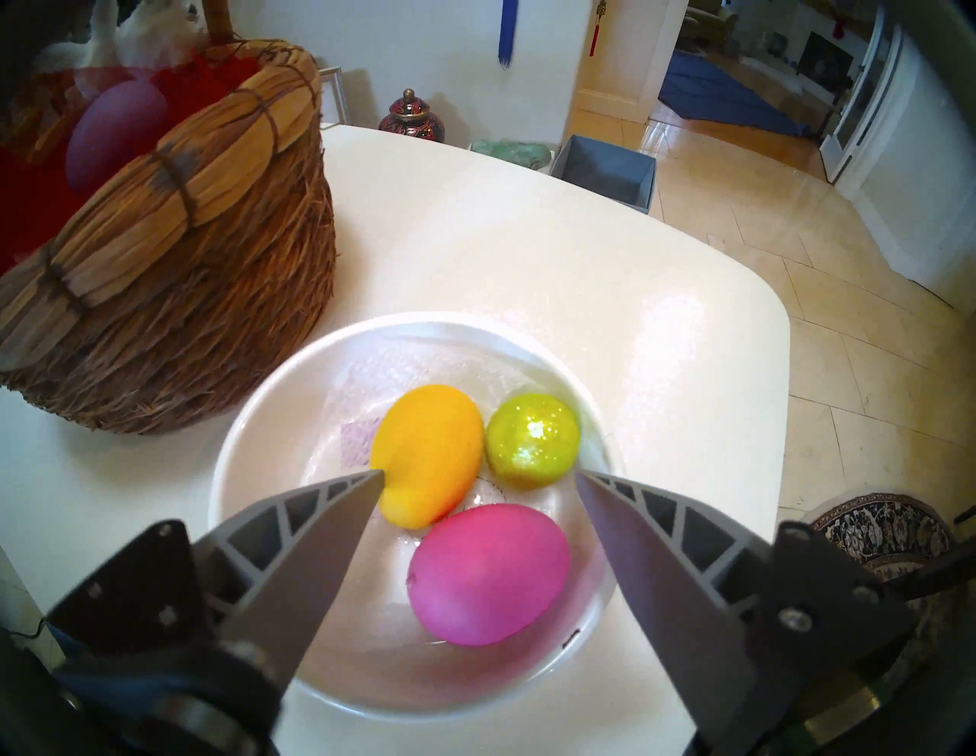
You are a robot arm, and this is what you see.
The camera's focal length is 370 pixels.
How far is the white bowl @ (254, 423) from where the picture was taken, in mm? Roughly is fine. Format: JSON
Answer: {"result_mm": 129}
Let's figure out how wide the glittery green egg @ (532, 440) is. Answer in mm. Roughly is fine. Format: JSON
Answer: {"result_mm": 35}
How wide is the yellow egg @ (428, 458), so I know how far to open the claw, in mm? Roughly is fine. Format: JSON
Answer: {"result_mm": 41}
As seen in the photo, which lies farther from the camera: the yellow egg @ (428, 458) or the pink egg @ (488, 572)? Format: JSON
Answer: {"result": "yellow egg"}
